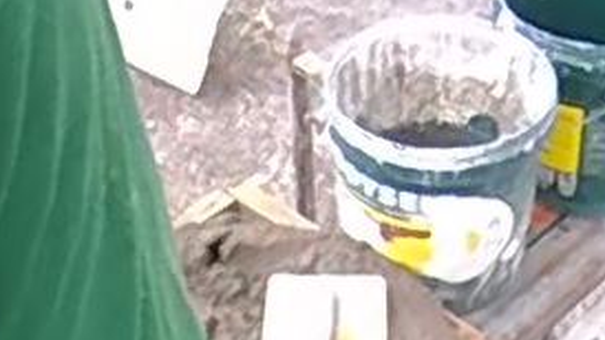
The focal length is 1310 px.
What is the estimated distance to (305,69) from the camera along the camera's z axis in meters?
2.35

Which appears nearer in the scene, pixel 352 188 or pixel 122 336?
pixel 122 336

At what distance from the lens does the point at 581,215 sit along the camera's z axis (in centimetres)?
195.4

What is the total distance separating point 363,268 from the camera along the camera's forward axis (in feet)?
5.74

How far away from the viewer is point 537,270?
187.5 cm

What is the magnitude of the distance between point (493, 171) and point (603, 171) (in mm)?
318

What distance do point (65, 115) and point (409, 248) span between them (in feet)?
5.05

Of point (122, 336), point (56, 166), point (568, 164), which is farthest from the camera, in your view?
point (568, 164)

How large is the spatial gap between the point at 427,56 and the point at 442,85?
0.05 metres

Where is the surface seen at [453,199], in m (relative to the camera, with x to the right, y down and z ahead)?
(0.194, 0.038, 1.680)

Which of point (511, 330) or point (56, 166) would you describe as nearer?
point (56, 166)

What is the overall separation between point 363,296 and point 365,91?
0.36 metres

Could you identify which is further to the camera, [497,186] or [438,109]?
[438,109]

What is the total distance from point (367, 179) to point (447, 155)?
0.413 feet

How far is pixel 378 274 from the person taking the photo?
1.68m

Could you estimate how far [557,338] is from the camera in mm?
1850

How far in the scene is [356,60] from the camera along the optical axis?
1.87 metres

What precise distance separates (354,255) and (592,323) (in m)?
0.37

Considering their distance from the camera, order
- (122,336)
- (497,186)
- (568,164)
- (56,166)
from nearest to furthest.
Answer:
1. (56,166)
2. (122,336)
3. (497,186)
4. (568,164)

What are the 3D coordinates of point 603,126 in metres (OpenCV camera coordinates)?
(0.429, -0.061, 1.865)

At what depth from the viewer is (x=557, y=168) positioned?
1884mm

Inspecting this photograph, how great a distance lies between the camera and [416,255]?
1.75 meters

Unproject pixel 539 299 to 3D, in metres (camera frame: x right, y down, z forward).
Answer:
(0.335, 0.182, 1.848)
